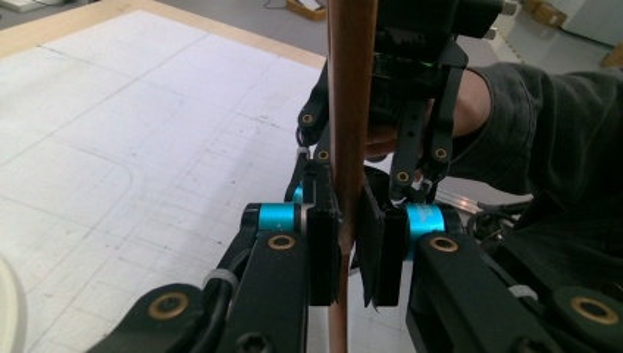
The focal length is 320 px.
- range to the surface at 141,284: 22.0 cm.
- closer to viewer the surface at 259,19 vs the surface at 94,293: The surface at 94,293.
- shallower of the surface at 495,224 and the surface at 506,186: The surface at 506,186.
